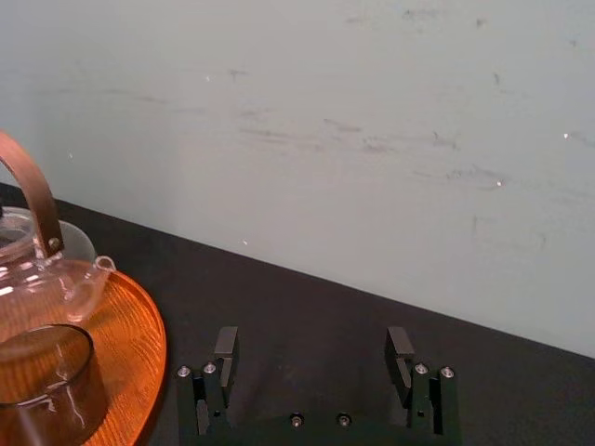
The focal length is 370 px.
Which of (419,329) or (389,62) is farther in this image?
(419,329)

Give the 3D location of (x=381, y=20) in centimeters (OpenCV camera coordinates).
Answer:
(7.3, -18.7, 32.6)

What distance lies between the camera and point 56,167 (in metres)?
0.568

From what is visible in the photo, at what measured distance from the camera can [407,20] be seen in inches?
12.55

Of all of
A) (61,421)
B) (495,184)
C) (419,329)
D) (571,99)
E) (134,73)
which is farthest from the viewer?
(134,73)

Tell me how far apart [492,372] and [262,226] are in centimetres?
29.6

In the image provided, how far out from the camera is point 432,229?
389mm

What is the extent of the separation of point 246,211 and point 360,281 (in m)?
0.166

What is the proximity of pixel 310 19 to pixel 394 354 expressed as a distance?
1.038ft

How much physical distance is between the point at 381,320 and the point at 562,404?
0.173 m

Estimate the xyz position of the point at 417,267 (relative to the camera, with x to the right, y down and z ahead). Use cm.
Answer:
(13.3, 4.3, 41.2)

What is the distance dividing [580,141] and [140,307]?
0.441 m

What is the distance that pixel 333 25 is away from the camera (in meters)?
0.341

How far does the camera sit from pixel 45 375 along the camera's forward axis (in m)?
0.284

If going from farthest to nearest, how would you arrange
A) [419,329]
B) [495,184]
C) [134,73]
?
[134,73], [419,329], [495,184]

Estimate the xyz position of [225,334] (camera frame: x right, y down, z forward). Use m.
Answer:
(-0.035, 0.049, 0.170)

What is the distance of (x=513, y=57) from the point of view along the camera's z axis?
302 mm

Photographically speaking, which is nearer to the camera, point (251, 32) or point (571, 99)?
point (571, 99)

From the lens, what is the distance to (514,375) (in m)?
0.345

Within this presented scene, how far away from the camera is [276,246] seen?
1.544 ft

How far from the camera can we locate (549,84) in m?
0.301

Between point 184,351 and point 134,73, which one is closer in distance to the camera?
point 184,351

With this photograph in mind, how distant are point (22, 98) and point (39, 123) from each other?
0.040m
